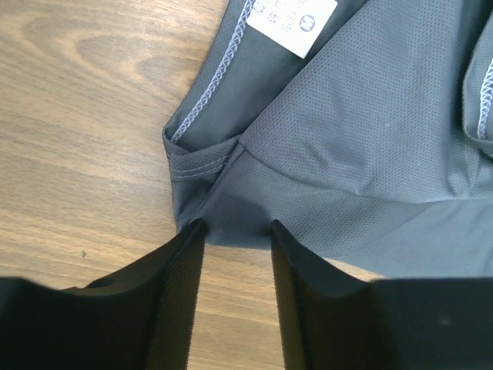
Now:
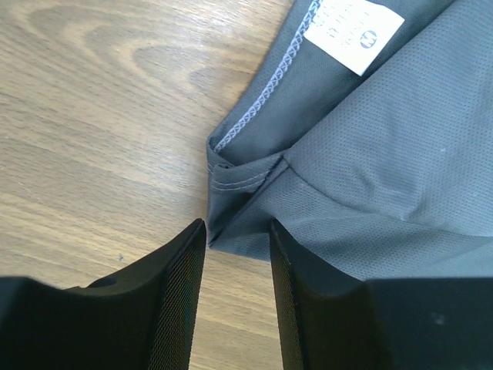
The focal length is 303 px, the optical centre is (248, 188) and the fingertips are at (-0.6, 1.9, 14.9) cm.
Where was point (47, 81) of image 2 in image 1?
out of view
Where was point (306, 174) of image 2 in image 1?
[261, 155]
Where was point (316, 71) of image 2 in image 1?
[261, 56]
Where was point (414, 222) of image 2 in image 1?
[368, 195]
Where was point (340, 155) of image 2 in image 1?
[292, 134]
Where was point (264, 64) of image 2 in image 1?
[211, 51]
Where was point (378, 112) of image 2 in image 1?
[324, 90]
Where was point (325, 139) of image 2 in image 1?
[276, 119]
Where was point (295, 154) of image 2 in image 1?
[249, 136]
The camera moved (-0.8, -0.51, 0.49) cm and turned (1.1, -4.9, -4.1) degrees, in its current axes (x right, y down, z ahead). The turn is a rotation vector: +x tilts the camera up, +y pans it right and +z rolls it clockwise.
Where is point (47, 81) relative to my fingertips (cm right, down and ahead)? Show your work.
Same point in image 1: out of view, so can't triangulate
Depth by eye ≈ 13.7 cm
Right of the camera = (x - centre x) · depth / focal length = (47 - 248) · 13.7 / 303 = -9.1 cm
Down from the camera = (y - centre y) · depth / focal length = (81 - 188) · 13.7 / 303 = -4.8 cm
Offset = (right, down, depth) - fingertips = (-9.1, -4.8, 13.7) - (-0.6, 1.9, 14.9) = (-8.5, -6.7, -1.2) cm
Is that point where the fingertips would close? no
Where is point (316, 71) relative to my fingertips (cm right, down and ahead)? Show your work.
Same point in image 1: (261, 56)
Lens distortion: small
Corrected for the turn = (261, 56) rotated by (-1.1, 4.9, 4.1) degrees = (296, 64)
Shift in x = 296 - 316 = -20 px
Pixels from centre = 296 - 248 = 48 px
Depth = (focal length · move right - pixels from centre · move ahead) / shift = (303 · (-0.8) - 48 · 0.49) / (-20) = (-242.4 - 23.52) / (-20) = -265.92 / (-20) = 13.3 cm
Right of the camera = (x - centre x) · depth / focal length = (316 - 248) · 13.3 / 303 = 3.0 cm
Down from the camera = (y - centre y) · depth / focal length = (71 - 188) · 13.3 / 303 = -5.1 cm
Offset = (right, down, depth) - fingertips = (3.0, -5.1, 13.3) - (-0.6, 1.9, 14.9) = (3.6, -7.0, -1.6) cm
Is that point where the fingertips would close? no
